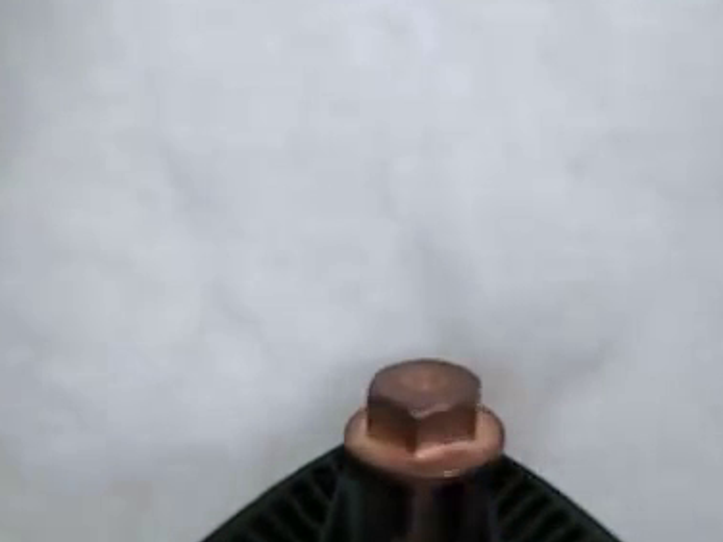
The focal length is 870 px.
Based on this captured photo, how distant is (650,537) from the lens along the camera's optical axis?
0.406 feet

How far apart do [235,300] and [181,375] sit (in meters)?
0.01

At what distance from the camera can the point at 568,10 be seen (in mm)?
110

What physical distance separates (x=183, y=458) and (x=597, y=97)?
0.260 ft

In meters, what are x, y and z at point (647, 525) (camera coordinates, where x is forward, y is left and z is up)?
(0.123, -0.042, -0.038)

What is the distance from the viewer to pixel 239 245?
0.406 feet

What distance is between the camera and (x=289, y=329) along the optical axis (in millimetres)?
125

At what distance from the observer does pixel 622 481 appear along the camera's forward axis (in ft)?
0.40

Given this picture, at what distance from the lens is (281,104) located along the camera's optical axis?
118 millimetres

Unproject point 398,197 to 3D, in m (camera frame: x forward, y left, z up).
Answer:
(0.118, -0.005, 0.010)

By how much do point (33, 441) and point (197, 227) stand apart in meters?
0.04

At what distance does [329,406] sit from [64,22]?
0.06m

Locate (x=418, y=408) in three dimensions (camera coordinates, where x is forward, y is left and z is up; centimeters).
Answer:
(11.1, -0.7, -1.8)

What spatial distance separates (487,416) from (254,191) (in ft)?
0.15

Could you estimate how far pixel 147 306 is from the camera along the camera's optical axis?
0.420ft

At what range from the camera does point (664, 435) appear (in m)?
0.12

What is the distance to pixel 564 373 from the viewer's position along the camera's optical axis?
12.0cm
